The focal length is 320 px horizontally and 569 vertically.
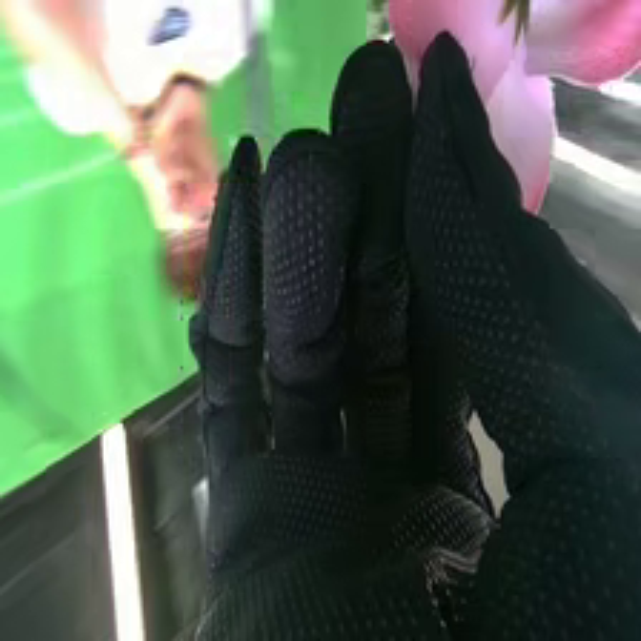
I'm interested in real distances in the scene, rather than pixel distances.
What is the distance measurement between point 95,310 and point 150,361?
22.2 cm

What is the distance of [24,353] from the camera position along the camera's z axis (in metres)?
1.02

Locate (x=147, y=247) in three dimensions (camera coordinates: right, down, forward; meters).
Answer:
(-0.628, -0.141, 1.146)

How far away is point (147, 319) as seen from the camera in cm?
121.7

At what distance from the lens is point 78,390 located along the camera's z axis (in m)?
1.14

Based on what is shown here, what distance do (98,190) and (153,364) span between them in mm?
426

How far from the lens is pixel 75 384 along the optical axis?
1132 millimetres

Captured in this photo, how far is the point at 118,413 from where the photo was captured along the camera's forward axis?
1245 millimetres

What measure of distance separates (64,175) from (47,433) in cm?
52.8

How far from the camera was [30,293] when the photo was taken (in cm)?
98.7

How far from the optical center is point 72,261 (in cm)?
102.6

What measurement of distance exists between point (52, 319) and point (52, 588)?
127.7 cm

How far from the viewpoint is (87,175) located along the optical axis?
3.224 ft

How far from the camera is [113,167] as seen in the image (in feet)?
3.34

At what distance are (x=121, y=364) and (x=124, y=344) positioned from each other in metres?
0.05

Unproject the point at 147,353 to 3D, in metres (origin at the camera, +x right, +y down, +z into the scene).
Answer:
(-0.687, 0.078, 1.253)

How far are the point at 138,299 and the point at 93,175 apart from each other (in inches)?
11.07

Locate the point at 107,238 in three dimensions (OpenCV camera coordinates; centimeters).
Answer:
(-71.8, -14.8, 106.4)
